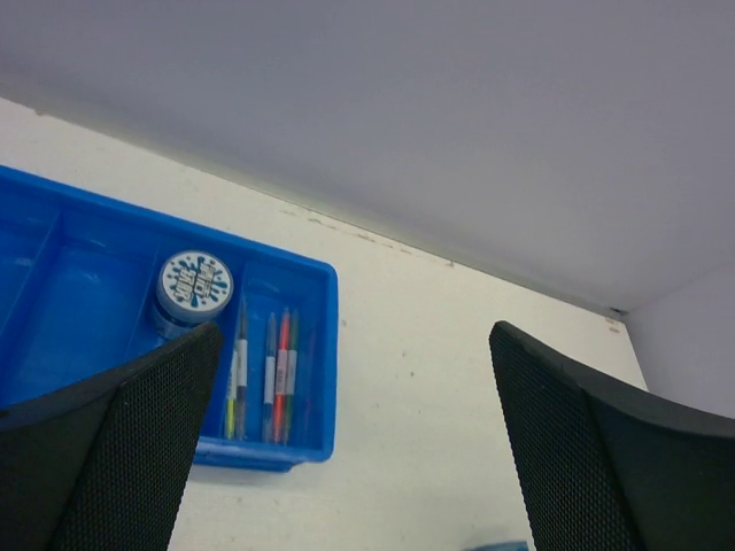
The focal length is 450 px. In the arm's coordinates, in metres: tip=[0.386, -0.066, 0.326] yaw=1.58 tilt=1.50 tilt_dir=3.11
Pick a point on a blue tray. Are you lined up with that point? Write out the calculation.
Blue tray: pixel (83, 253)
Going straight down, the gripper lands at: (174, 508)
Gap right in the picture ≈ -0.138 m
Gap up in the picture ≈ 0.208 m
Picture right, in the arm's axes = (cos(yaw), sin(yaw)) = (cos(1.58), sin(1.58)) = (-0.009, 1.000)
Picture up, in the arm's axes = (-sin(yaw), cos(yaw)) = (-1.000, -0.009)
Move = gap right × picture right + gap up × picture up = -0.138 × (-0.009, 1.000) + 0.208 × (-1.000, -0.009) = (-0.207, -0.140) m
Target = tip + move = (0.386, -0.066) + (-0.207, -0.140) = (0.179, -0.206) m
Distance to move = √((-0.207)² + (-0.140)²) = 0.250 m
Lined up (within 0.02 m)? 0.250 ≥ 0.02, so no
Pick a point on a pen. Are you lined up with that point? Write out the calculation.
Pen: pixel (281, 366)
Going straight down, the gripper lands at: (174, 508)
Gap right in the picture ≈ 0.071 m
Gap up in the picture ≈ 0.138 m
Picture right, in the arm's axes = (cos(yaw), sin(yaw)) = (cos(1.58), sin(1.58)) = (-0.009, 1.000)
Picture up, in the arm's axes = (-sin(yaw), cos(yaw)) = (-1.000, -0.009)
Move = gap right × picture right + gap up × picture up = 0.071 × (-0.009, 1.000) + 0.138 × (-1.000, -0.009) = (-0.139, 0.070) m
Target = tip + move = (0.386, -0.066) + (-0.139, 0.070) = (0.247, 0.004) m
Distance to move = √((-0.139)² + 0.070²) = 0.156 m
Lined up (within 0.02 m)? 0.156 ≥ 0.02, so no
